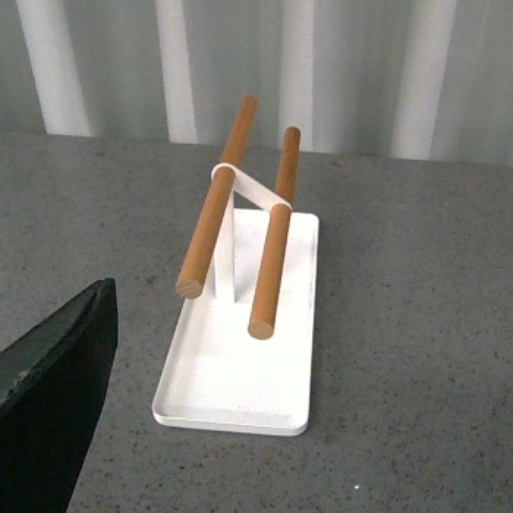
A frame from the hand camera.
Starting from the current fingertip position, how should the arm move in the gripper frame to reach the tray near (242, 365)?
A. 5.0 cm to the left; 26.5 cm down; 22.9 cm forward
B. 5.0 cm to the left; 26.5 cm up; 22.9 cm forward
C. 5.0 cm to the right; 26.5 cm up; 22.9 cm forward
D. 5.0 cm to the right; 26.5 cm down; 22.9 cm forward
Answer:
A
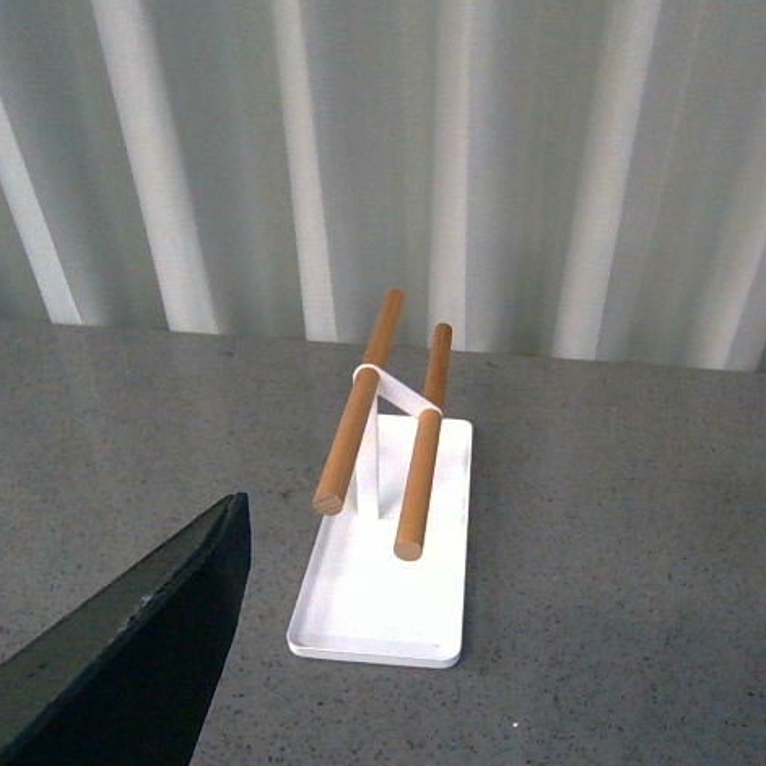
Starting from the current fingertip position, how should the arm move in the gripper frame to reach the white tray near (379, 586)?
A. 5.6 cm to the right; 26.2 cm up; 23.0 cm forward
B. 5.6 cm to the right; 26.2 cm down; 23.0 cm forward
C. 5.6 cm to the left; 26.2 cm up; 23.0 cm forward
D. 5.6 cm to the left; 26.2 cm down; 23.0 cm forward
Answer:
D
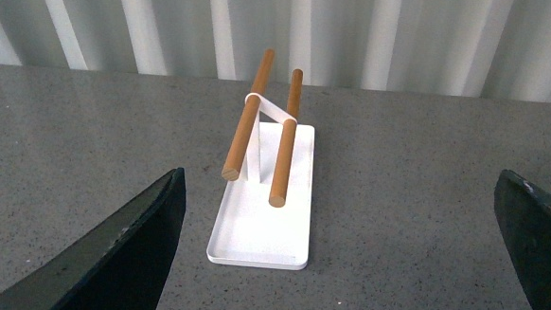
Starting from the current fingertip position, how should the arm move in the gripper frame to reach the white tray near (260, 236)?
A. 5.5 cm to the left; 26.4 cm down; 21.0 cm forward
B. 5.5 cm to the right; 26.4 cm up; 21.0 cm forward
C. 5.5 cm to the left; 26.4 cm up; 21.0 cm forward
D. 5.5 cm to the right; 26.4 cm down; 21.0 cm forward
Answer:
A
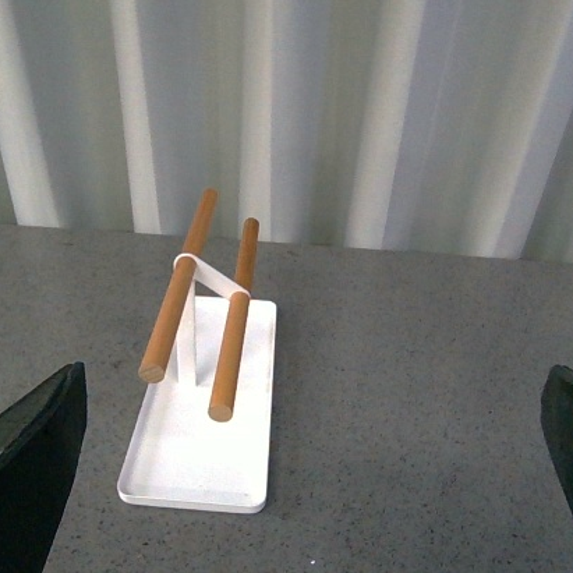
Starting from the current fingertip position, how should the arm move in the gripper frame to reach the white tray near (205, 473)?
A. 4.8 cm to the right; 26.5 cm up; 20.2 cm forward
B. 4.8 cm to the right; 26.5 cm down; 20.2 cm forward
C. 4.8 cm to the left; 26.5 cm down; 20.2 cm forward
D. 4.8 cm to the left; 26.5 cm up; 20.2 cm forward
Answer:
C
